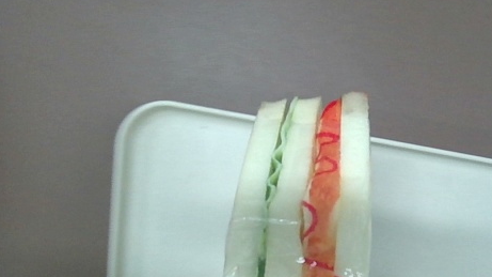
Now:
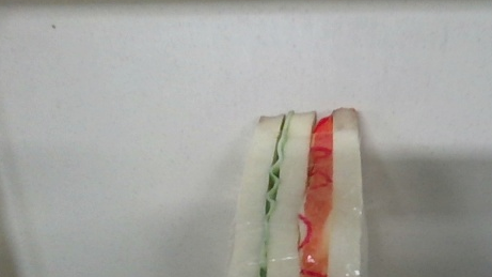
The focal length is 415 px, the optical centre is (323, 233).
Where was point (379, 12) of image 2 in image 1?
[420, 157]
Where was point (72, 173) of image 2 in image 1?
[190, 219]
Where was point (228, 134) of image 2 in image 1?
hidden
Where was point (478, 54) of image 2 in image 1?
[472, 191]
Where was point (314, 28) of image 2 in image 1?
[380, 158]
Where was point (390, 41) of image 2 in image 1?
[423, 174]
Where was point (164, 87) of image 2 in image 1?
hidden
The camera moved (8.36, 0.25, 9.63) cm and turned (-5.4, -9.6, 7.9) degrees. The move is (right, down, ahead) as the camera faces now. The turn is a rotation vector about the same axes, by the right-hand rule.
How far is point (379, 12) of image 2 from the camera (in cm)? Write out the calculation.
Same point in image 1: (420, 157)
Lens distortion: small
Without the rotation = (420, 157) rotated by (5.4, 9.6, -7.9) degrees = (485, 92)
Shift in x = 485 - 379 = 106 px
Pixels from centre = 485 - 323 = 162 px
Depth = (focal length · move right - pixels from centre · move ahead) / shift = (415 · 8.36 - 162 · 9.63) / 106 = (3469.4 - 1560.06) / 106 = 1909.34 / 106 = 18.0 cm
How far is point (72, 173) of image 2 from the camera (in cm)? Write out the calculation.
Same point in image 1: (190, 219)
Lens distortion: small
Without the rotation = (190, 219) rotated by (5.4, 9.6, -7.9) degrees = (259, 194)
Shift in x = 259 - 72 = 187 px
Pixels from centre = 259 - 323 = -64 px
Depth = (focal length · move right - pixels from centre · move ahead) / shift = (415 · 8.36 - (-64) · 9.63) / 187 = (3469.4 - (-616.32)) / 187 = 4085.72 / 187 = 21.8 cm
